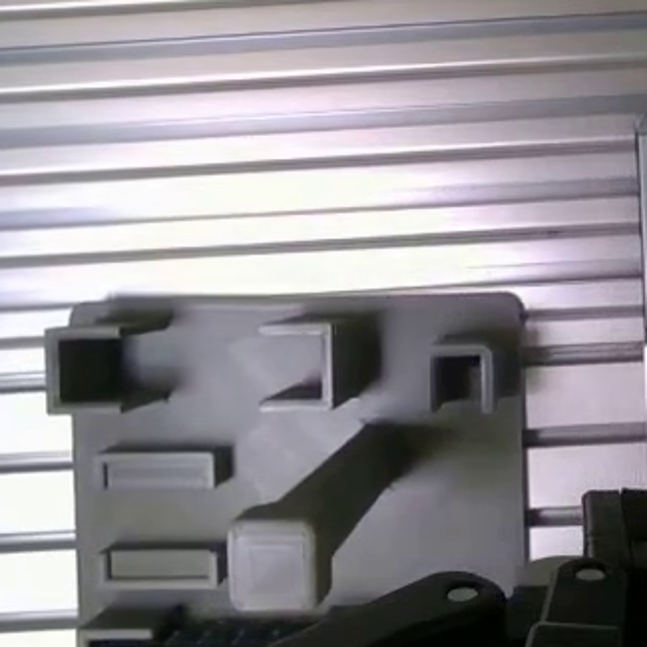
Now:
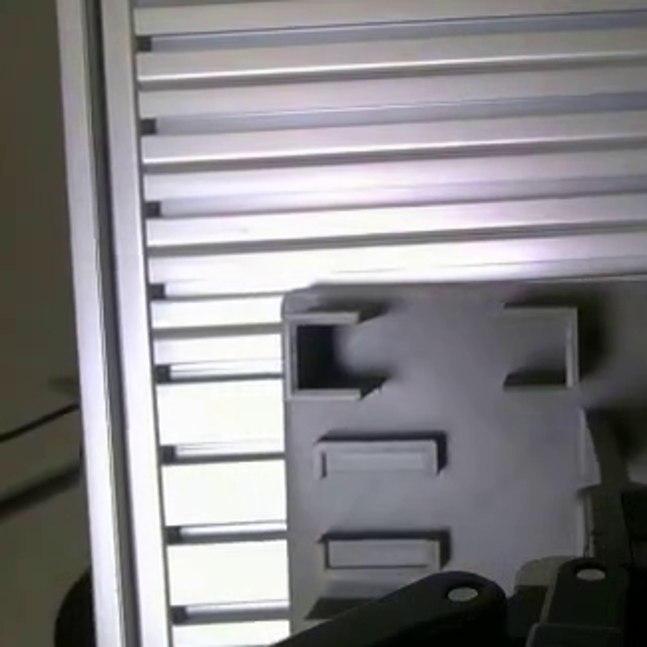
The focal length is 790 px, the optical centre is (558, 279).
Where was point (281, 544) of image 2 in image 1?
[71, 554]
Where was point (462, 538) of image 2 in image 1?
[237, 549]
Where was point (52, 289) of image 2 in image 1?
hidden
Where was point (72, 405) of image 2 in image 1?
hidden
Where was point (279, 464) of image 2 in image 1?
[69, 475]
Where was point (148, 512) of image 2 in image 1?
out of view
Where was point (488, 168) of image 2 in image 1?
[273, 183]
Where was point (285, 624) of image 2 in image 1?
[72, 633]
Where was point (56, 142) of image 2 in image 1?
hidden
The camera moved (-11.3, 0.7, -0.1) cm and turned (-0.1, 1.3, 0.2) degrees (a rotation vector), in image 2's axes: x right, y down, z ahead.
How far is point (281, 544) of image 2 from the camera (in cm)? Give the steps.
Match in image 1: (71, 554)
Lens distortion: too large to triangulate
Depth by eye: about 38.0 cm
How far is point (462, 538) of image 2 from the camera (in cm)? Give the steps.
Match in image 1: (237, 549)
Lens distortion: small
Without the rotation = (237, 549) rotated by (0.1, -1.3, -0.2) degrees = (217, 551)
Parallax in x = 217 - 462 = -245 px
Pixels from centre = 217 - 558 = -341 px
Depth = (focal length * move right - pixels from centre * move ahead) / parallax = (790 * (-11.3) - (-341) * (-0.1)) / (-245) = (-8927 - 34.1) / (-245) = -8961.1 / (-245) = 36.6 cm
